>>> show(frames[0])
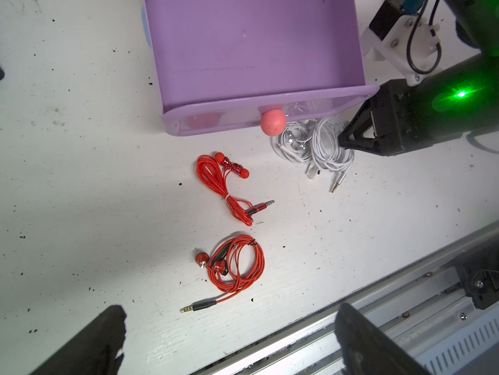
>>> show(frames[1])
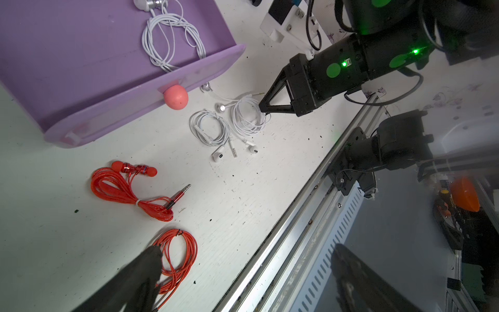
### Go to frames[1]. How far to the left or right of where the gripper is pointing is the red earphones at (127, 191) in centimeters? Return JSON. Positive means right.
{"right_cm": -13.9}

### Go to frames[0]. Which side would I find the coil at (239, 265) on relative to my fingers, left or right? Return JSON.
{"value": "right"}

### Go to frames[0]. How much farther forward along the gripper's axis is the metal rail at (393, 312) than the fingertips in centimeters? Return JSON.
{"value_cm": 12.9}

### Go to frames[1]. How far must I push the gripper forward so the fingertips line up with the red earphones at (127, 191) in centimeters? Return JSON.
{"value_cm": 10.1}

